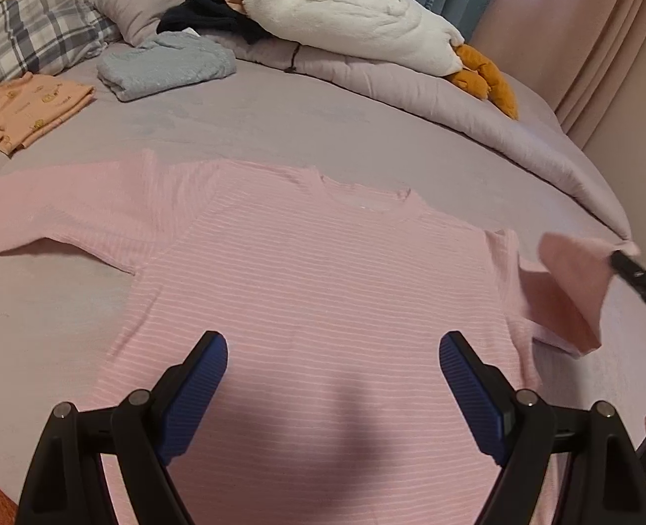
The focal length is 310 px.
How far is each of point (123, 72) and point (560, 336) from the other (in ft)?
2.40

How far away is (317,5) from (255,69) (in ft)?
0.60

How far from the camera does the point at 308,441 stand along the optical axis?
172 millimetres

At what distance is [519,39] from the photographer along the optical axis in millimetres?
855

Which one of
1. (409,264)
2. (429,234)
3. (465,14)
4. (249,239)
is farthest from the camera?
(465,14)

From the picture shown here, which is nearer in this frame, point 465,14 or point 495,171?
point 495,171

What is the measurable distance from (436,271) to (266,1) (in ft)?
1.78

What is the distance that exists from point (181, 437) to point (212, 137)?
14.03 inches

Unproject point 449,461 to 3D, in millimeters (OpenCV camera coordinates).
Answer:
(93, 152, 179)

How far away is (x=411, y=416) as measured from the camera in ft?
0.65

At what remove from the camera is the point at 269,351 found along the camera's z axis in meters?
0.21

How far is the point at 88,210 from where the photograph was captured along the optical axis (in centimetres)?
23.2

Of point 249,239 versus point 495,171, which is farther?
point 495,171

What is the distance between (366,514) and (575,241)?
0.31 meters

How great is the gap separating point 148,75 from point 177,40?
16.1cm

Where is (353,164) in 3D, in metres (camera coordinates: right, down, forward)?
(0.039, -0.126, 0.380)

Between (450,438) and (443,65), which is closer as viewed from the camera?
(450,438)

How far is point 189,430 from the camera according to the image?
7.4 centimetres

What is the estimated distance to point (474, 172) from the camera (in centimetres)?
47.3

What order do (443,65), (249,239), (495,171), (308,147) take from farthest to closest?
(443,65)
(495,171)
(308,147)
(249,239)

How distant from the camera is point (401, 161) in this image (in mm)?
421

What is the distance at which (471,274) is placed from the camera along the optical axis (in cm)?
30.5

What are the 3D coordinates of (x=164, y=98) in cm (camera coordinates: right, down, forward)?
(-25.1, -25.2, 37.8)
